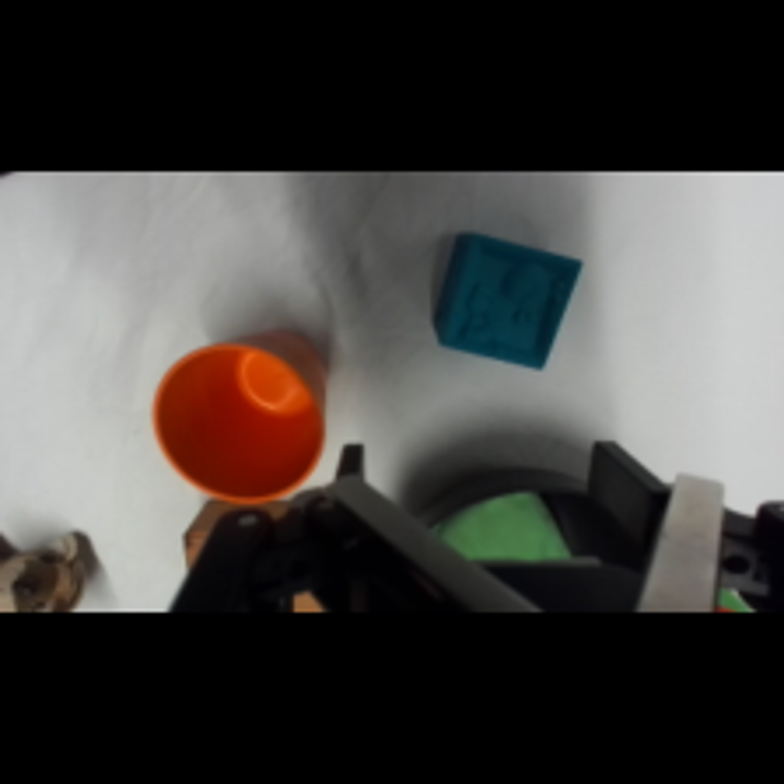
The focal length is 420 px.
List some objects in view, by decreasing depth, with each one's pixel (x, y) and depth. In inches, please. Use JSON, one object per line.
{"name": "brown wooden block", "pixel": [211, 512], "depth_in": 11.2}
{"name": "brown figurine", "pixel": [50, 579], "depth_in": 11.0}
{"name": "green object", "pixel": [516, 526], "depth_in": 10.7}
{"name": "orange cup", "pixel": [239, 421], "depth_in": 10.0}

